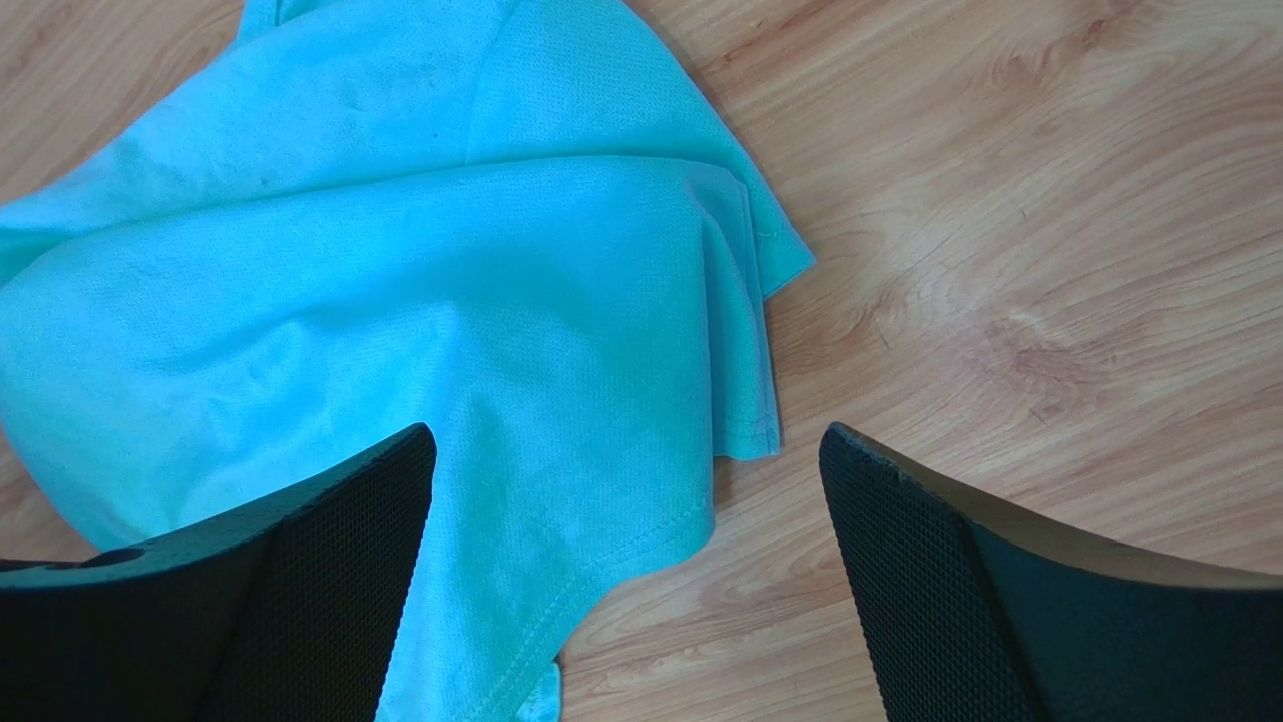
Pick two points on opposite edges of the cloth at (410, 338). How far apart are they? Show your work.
Actual span ≈ 27.5 cm
Endpoints: (193, 77), (616, 585)
Span in the image = sqrt((616 - 193)^2 + (585 - 77)^2) = 661 px
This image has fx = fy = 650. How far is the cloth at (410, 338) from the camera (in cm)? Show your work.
Distance = focal length * actual span / span in the image = 650 * 27.5 / 661 = 27.0 cm
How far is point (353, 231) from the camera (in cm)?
25.8
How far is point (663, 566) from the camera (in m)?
0.249
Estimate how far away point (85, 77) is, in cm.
30.5
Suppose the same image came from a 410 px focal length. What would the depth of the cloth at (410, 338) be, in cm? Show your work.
Distance = focal length * actual span / span in the image = 410 * 27.5 / 661 = 17.1 cm
